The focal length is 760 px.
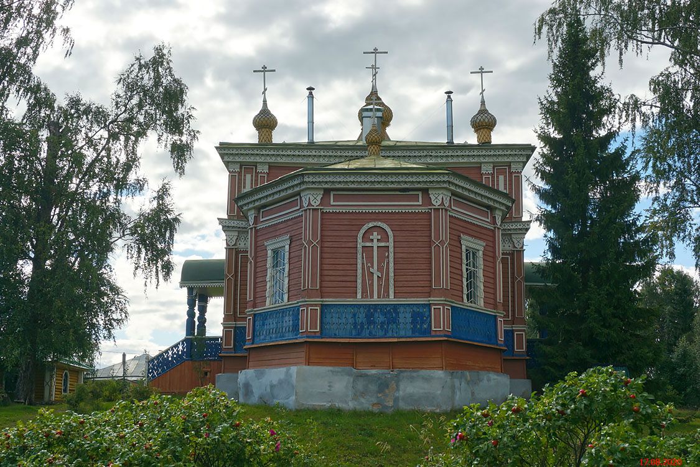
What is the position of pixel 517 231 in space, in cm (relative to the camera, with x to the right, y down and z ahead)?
(462, -6, 2100)

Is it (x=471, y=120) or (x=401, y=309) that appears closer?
(x=401, y=309)

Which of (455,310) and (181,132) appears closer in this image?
(455,310)

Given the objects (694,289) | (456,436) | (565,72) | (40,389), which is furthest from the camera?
(694,289)

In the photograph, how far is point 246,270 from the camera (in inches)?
824

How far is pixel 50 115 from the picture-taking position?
66.7 feet

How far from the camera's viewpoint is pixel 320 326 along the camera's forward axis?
52.0ft

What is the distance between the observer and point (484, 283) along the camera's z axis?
1738 cm

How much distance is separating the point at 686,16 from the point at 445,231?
7.05 meters

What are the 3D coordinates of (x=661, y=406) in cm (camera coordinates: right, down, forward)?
(284, 157, 693)

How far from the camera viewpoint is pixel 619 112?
711 inches

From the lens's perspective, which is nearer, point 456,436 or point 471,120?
point 456,436

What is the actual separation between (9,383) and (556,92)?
18.5 metres

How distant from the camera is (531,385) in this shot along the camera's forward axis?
62.9ft

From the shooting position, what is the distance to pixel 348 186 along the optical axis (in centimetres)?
1653

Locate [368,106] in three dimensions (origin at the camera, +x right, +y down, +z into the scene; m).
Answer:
(0.57, -3.97, 23.89)

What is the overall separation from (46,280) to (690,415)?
15.4 m

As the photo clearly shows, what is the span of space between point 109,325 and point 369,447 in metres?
9.84

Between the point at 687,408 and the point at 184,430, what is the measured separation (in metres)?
17.9

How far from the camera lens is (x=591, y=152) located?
62.3 feet

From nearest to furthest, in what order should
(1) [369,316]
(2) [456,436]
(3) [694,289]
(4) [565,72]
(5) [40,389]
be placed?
1. (2) [456,436]
2. (1) [369,316]
3. (4) [565,72]
4. (5) [40,389]
5. (3) [694,289]

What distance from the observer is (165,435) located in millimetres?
7523

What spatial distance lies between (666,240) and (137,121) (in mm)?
14345
